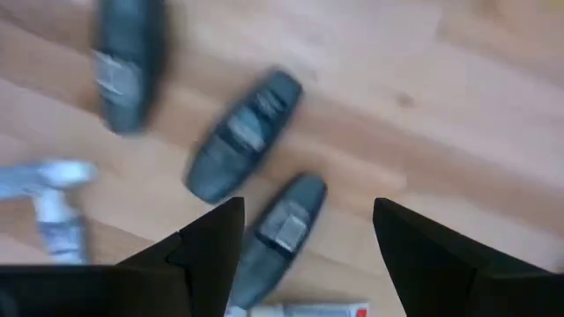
From where the picture was taken, the surface at 292,73 is about 0.22 m away.
Looking through the camera, the surface at 79,235 is about 0.24 m away.
The surface at 400,261 appears at a camera distance of 0.09 m.
